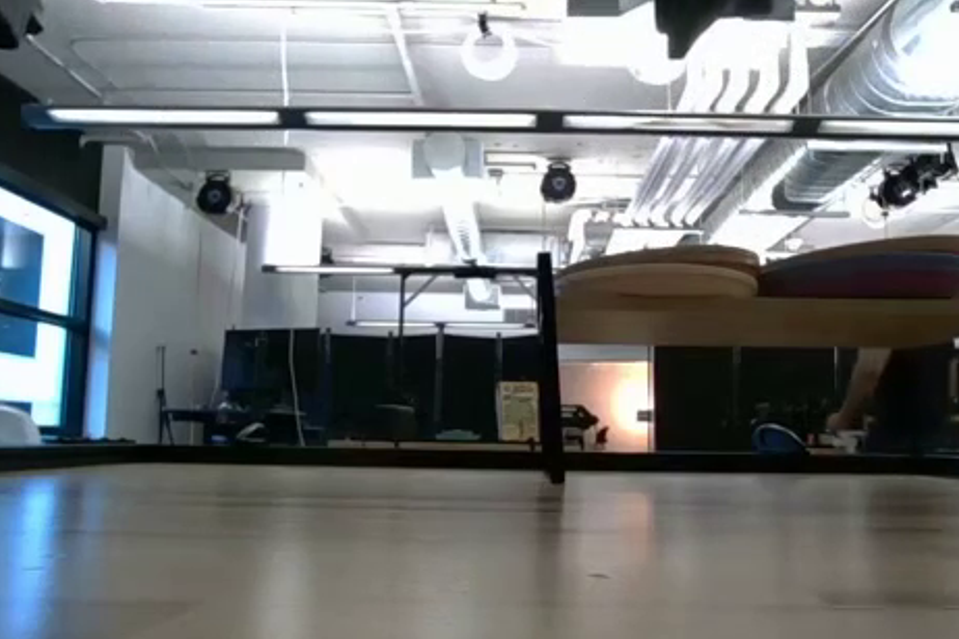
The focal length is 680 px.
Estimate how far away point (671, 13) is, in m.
0.353
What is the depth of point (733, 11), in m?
0.443
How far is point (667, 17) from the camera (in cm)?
35.4
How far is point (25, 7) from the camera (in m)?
0.300
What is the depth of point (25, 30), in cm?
31.0
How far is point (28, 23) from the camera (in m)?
0.307
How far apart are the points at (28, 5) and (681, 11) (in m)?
0.308
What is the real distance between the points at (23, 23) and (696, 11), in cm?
33.0
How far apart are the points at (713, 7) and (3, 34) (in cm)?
34.4
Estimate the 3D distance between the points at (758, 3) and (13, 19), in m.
0.410
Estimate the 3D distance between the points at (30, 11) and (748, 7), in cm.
40.1
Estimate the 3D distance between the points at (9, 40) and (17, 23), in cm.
0.8
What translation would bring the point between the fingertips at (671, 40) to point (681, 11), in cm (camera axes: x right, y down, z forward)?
0.2, -0.7, -1.5
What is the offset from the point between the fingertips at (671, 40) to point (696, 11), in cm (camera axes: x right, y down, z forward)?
1.5, -1.9, 0.6
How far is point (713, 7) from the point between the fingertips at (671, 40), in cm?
3.1
